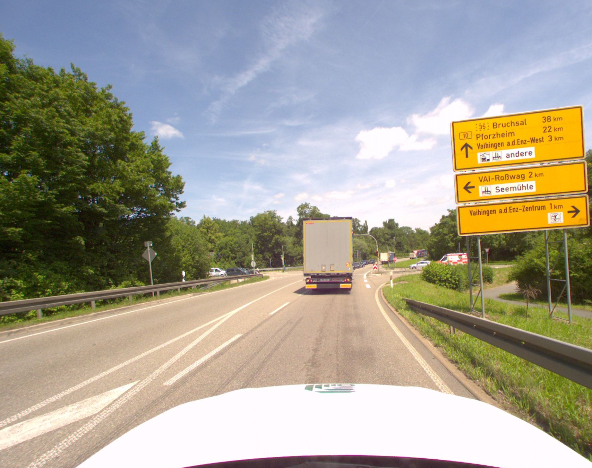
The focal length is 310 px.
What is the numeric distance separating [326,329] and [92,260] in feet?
41.2

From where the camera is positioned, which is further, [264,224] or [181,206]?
[264,224]

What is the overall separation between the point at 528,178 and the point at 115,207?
52.0 ft

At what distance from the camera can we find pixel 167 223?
20933 mm

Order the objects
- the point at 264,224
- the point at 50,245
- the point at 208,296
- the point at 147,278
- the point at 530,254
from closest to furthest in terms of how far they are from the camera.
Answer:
the point at 50,245 < the point at 208,296 < the point at 147,278 < the point at 530,254 < the point at 264,224

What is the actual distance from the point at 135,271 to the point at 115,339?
36.5 feet

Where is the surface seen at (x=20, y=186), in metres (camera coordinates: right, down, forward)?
(-8.72, -1.44, 11.10)

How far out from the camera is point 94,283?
1475cm

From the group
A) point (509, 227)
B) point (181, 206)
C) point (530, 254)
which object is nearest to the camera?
point (509, 227)

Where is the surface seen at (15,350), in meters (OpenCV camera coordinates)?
(-5.54, 2.31, 6.57)

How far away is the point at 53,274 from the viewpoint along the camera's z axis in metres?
13.2

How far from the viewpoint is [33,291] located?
12.2 meters

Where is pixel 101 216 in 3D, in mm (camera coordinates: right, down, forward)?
(-8834, -703, 15446)

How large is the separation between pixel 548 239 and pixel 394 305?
18.9 meters

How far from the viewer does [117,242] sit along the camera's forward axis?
18.6 meters

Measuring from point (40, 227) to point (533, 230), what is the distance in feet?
53.3

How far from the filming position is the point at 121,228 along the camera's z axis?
1943 centimetres

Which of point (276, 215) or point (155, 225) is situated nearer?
point (155, 225)

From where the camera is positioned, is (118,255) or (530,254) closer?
(118,255)

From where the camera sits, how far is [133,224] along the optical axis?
67.4ft

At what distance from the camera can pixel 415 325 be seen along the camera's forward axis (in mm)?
6793

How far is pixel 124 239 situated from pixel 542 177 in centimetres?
2011

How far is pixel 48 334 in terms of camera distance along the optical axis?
794cm
